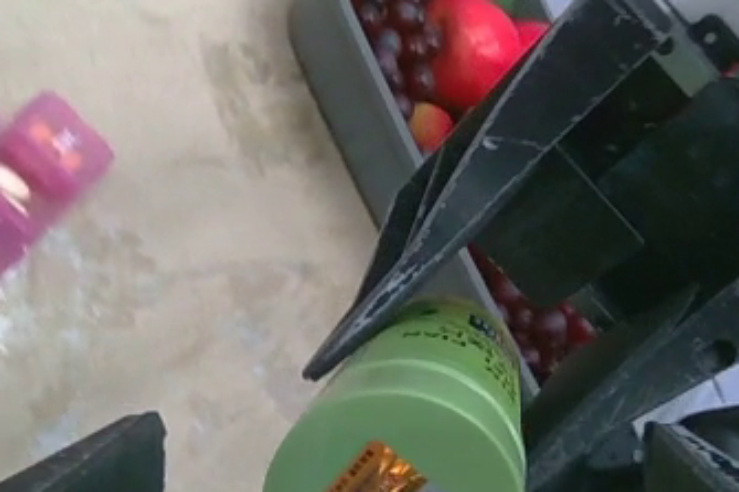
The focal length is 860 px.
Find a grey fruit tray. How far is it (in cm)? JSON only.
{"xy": [376, 144], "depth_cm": 50.4}
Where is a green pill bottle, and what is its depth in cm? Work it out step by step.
Pixel: (395, 482)
Opposite edges: (268, 475), (524, 465)
Span in pixels = √((524 − 268)² + (475 − 465)²) = 256 px
Physical span ≈ 4.6 cm
Distance from the camera = focal length × physical span / span in pixels = 860 × 4.6 / 256 = 15.5 cm
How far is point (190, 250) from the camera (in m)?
0.425
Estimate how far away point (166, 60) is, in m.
0.447
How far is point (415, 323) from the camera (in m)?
0.213
